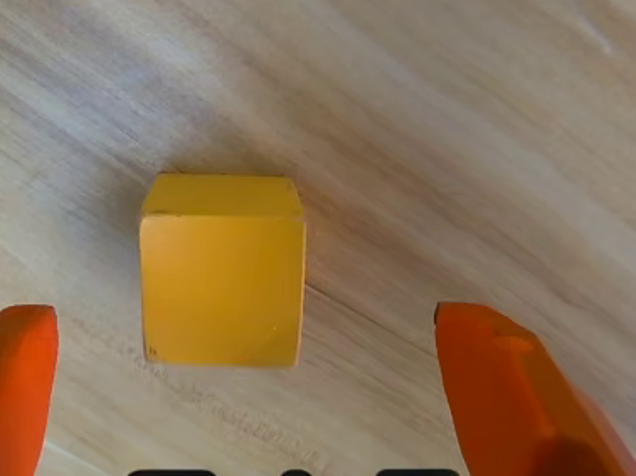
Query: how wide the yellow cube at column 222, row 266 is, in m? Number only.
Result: 0.038
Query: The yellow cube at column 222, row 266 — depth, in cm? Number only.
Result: 15.4
